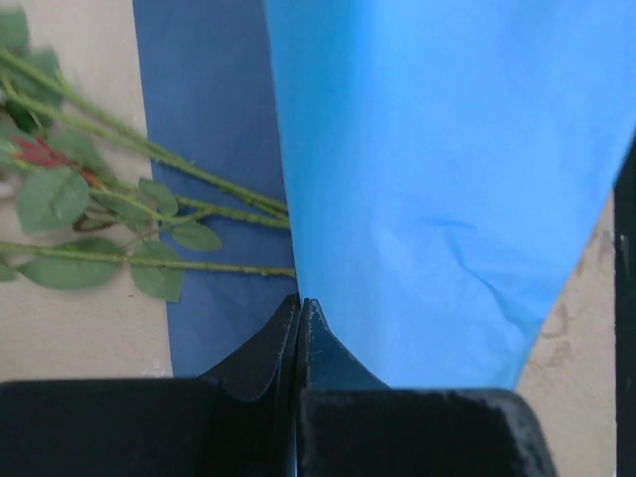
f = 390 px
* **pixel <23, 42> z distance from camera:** 25.5 cm
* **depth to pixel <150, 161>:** 26.2 cm
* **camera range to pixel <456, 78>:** 26.7 cm
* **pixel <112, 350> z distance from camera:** 25.5 cm
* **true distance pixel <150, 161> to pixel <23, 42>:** 11.3 cm
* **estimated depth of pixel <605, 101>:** 27.1 cm
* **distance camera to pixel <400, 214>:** 26.5 cm
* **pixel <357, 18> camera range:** 24.9 cm
